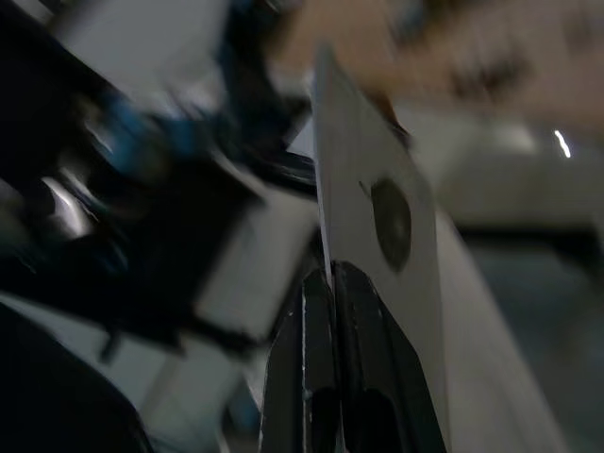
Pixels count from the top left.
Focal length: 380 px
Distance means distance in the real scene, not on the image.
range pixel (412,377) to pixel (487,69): 24.1 centimeters
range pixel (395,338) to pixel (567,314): 94.1 centimeters
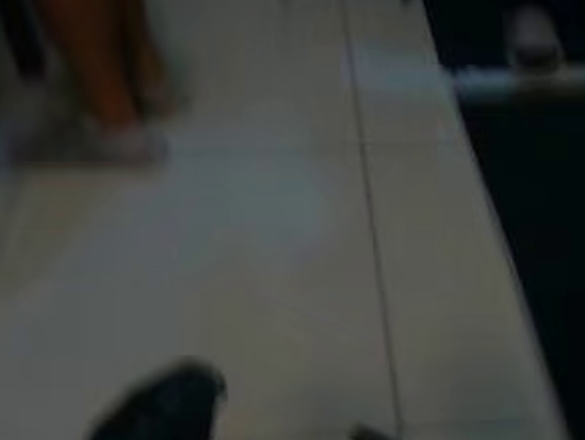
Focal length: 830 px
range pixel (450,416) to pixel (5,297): 59.0 centimeters
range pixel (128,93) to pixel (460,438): 70.1 centimeters
